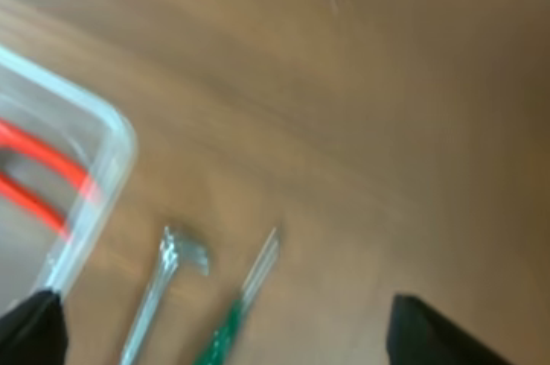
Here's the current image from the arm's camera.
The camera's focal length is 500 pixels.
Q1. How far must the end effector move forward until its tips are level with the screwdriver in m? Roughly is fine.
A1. 0.18 metres.

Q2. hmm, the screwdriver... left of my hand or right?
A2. Left.

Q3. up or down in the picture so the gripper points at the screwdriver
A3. Down.

